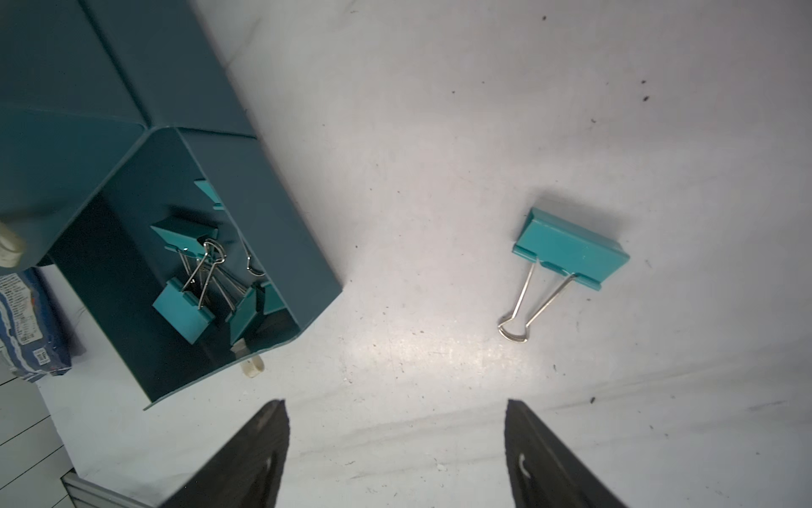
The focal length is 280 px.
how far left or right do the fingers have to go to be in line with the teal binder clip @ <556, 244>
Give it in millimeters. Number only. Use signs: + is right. 88
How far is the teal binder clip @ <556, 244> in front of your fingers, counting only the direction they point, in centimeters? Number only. 8
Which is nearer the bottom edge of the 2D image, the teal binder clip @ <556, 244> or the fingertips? the fingertips
